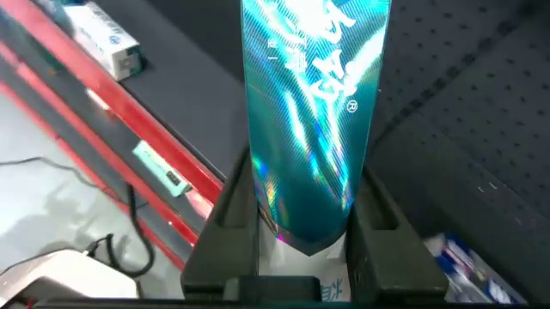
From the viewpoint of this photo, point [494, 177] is 0.44 metres away.
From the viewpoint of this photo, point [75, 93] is 0.80 metres away.
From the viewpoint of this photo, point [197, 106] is 0.41 metres away.
